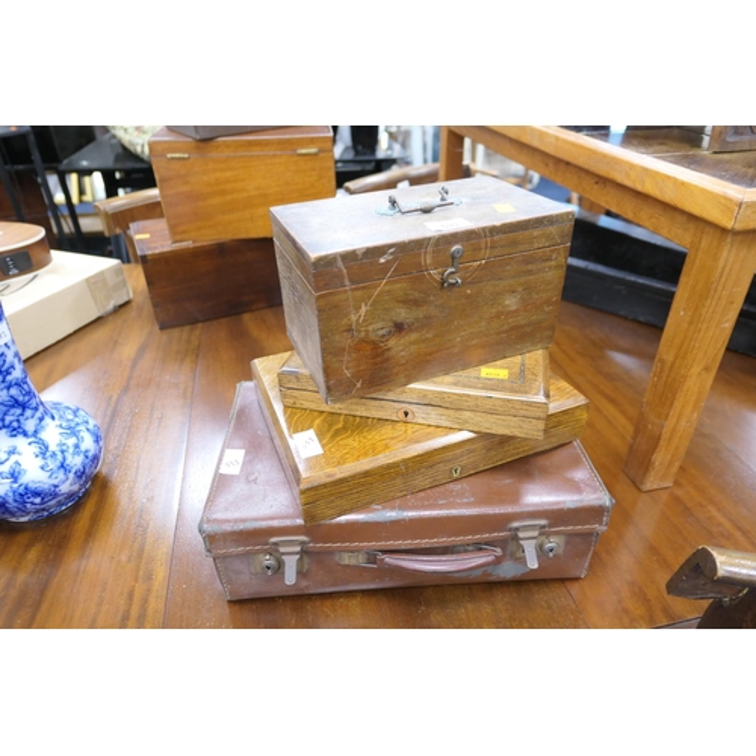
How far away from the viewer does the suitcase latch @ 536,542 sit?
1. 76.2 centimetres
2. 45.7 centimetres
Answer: 1.
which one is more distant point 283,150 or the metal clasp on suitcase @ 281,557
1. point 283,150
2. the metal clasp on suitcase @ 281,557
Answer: 1.
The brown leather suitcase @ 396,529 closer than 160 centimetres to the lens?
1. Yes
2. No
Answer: 1.
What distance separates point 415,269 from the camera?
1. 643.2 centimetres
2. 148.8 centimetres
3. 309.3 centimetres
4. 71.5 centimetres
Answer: 4.
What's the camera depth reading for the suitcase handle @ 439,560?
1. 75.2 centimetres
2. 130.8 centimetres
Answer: 1.
